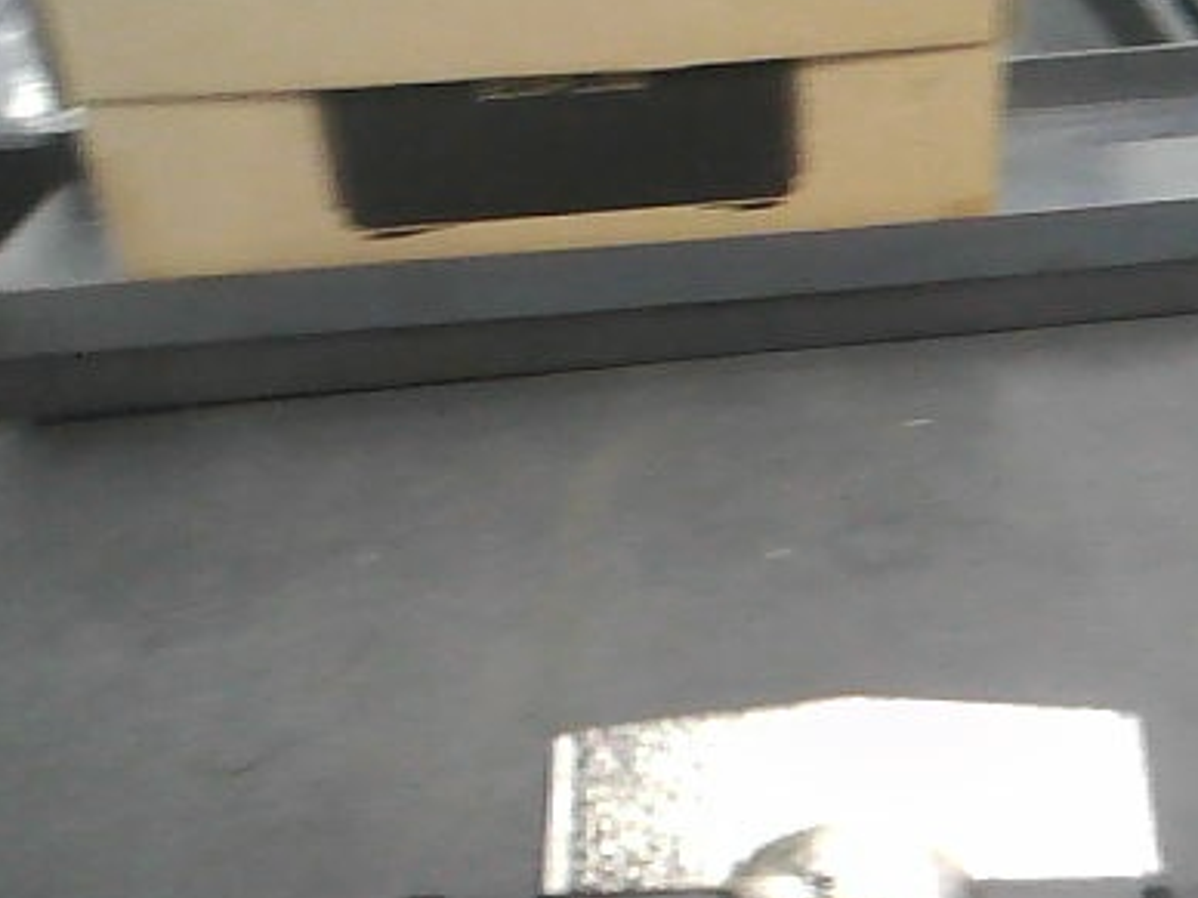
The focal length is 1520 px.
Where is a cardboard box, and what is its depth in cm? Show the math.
Location: (319, 69)
Opposite edges: (66, 78), (998, 78)
Size in the image = 998 - 66 = 932 px
True size ≈ 44.9 cm
Depth = focal length * true size / size in the image = 1520 * 44.9 / 932 = 73.2 cm
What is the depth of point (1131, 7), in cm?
134.4
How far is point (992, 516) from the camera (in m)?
0.77
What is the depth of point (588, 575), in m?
0.74
